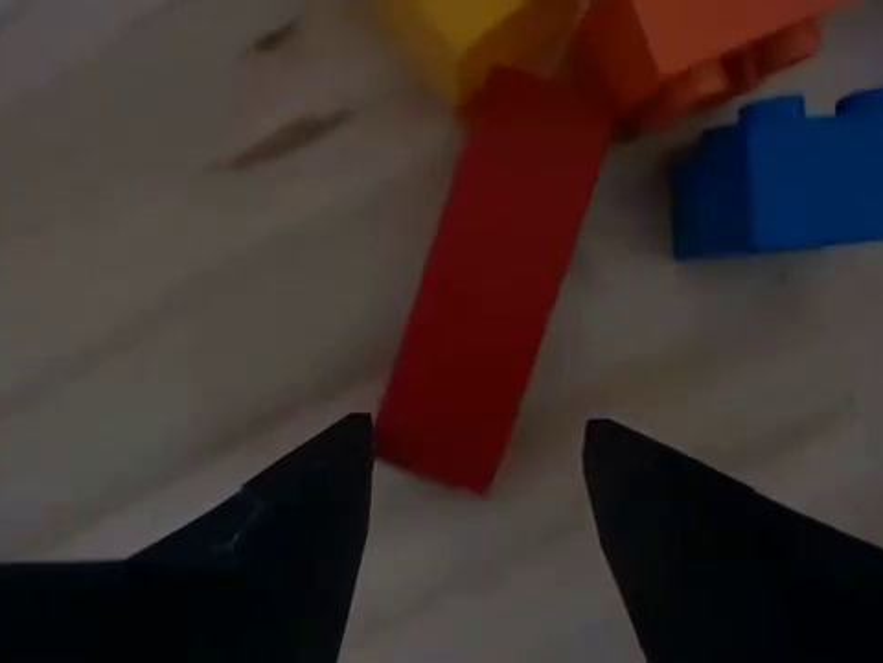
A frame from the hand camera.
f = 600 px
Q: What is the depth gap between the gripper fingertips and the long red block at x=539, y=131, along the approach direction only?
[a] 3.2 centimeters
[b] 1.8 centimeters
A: [b]
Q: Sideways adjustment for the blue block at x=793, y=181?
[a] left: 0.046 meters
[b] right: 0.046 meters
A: [b]
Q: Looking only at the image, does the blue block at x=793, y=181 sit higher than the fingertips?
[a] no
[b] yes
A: [b]
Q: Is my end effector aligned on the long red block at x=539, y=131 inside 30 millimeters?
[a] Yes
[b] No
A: [b]
